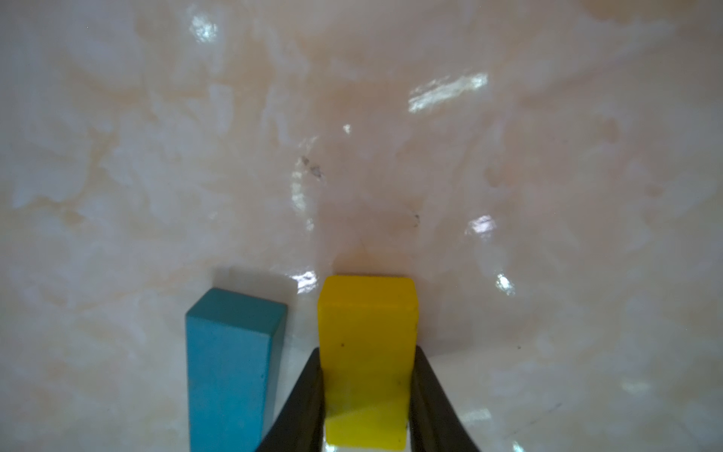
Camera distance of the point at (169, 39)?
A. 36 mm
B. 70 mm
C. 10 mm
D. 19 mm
B.
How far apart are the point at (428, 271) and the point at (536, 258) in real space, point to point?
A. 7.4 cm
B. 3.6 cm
B.
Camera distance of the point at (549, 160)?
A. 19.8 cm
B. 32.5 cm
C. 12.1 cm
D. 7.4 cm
D.
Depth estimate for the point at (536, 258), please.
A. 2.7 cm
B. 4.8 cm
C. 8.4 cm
C.
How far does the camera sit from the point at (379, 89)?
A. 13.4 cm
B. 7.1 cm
B.
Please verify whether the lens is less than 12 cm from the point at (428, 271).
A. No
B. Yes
B.
